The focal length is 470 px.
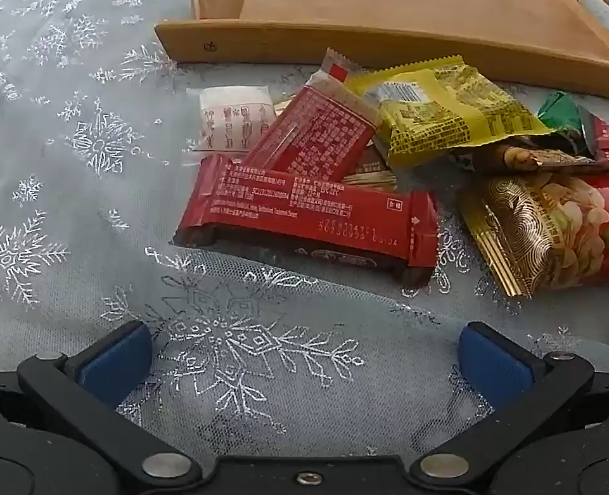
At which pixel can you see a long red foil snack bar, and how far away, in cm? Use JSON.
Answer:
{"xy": [311, 219], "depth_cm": 15.5}

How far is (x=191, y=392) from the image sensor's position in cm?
13.4

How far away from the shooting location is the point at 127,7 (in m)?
0.29

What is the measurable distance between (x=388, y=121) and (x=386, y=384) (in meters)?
0.10

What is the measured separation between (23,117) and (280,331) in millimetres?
175

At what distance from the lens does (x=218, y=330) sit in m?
0.14

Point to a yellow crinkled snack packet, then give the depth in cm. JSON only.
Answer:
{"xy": [450, 112], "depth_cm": 18.5}

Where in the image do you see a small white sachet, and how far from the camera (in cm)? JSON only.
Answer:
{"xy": [231, 116], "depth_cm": 18.9}

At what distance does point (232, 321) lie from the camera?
0.15 metres

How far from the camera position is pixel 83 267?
0.509 ft

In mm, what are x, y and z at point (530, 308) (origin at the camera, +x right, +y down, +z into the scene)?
(80, 23, 154)

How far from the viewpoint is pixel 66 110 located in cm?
21.0

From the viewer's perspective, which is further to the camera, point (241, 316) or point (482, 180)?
point (482, 180)

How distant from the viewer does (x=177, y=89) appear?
0.23 meters

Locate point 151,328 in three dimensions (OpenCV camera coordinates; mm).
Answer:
(-49, 26, 144)

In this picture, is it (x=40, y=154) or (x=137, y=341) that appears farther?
(x=40, y=154)

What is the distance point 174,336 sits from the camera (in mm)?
144

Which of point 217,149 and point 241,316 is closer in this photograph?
point 241,316

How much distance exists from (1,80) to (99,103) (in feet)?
0.28

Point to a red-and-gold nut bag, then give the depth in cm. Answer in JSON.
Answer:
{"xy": [564, 219], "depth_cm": 14.2}

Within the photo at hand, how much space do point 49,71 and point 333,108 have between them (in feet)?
0.57
